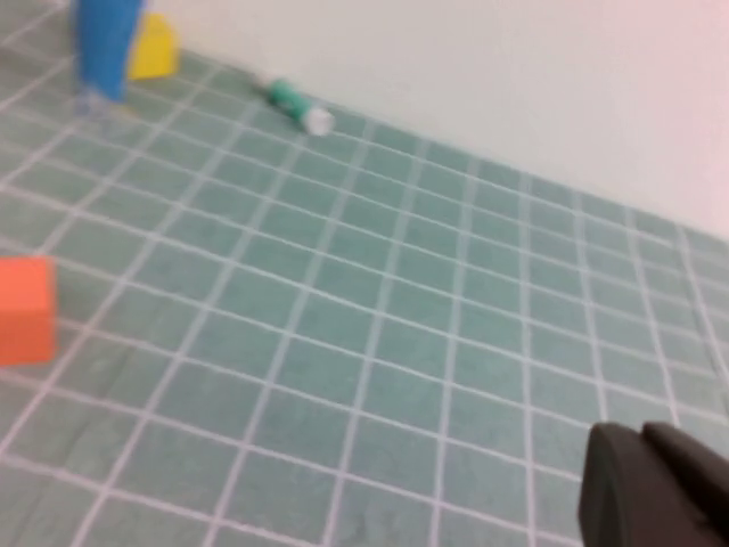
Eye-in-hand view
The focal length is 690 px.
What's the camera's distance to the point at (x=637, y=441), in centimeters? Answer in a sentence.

The camera is 10.4 cm from the point at (x=637, y=441).

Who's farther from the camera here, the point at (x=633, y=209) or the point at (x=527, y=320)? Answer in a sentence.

The point at (x=633, y=209) is more distant.

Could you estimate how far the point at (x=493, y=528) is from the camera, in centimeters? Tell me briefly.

Roughly 33.7 cm.

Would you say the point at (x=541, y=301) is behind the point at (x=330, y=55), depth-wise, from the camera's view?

No

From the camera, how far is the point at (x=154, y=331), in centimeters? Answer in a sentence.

The depth is 37.1 cm.

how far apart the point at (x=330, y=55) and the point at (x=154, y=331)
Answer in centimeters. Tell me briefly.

Close to 34.8 cm.

